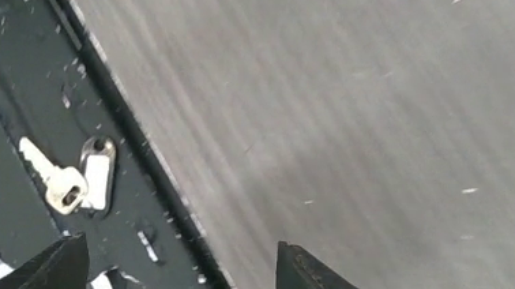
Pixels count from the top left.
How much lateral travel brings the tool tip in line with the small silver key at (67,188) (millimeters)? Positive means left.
67
